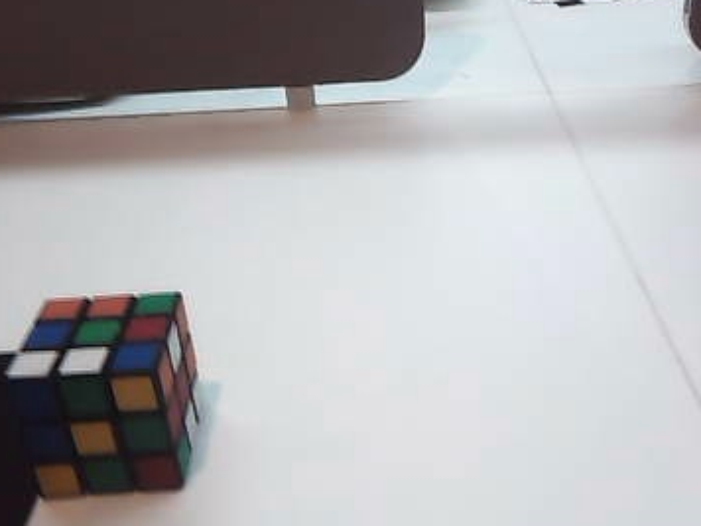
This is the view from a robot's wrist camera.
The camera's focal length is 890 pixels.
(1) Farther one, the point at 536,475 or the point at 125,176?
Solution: the point at 125,176
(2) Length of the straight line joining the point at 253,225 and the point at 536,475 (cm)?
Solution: about 26.6 cm
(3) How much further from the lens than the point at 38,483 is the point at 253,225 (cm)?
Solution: about 20.0 cm
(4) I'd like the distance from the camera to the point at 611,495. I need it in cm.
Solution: about 33.1 cm
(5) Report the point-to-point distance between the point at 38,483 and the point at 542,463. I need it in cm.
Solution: about 19.7 cm
